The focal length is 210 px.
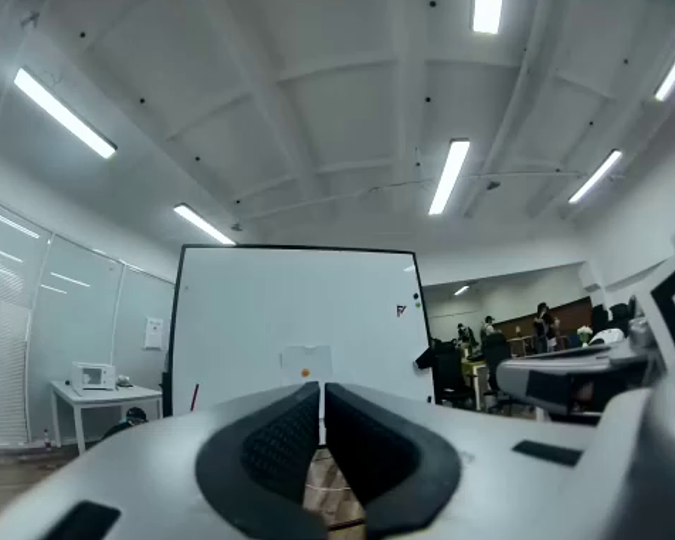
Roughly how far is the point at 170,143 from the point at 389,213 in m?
4.19

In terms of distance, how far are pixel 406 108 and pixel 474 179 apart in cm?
192.9

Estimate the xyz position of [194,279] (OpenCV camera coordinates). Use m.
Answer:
(-0.649, 0.042, 0.857)

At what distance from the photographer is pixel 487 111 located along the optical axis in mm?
2269

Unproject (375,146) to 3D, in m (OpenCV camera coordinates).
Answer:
(0.591, -1.888, 3.026)

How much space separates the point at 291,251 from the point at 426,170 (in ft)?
11.04

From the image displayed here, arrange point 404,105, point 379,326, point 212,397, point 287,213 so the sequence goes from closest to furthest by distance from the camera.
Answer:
point 212,397 < point 379,326 < point 404,105 < point 287,213

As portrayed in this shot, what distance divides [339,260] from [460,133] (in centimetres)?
311.8

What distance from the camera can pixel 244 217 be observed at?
157.59 inches

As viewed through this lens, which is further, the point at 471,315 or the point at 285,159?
the point at 471,315

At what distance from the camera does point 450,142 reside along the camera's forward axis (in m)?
1.86

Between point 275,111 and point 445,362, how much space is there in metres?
4.52

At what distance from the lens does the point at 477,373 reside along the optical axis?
9.652ft

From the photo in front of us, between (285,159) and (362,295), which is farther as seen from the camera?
(285,159)

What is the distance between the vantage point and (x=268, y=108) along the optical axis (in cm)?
216.4

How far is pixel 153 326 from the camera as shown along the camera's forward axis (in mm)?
2829

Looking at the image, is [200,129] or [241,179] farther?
[241,179]

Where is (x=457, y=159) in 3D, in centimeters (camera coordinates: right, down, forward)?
(128.6, -118.1, 201.2)

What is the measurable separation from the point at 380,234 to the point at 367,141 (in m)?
2.08

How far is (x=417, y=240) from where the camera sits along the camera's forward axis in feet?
14.54

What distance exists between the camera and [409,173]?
3.40 m

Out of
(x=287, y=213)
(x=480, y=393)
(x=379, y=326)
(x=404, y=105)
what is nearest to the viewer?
(x=379, y=326)

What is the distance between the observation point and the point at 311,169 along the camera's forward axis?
3304 mm
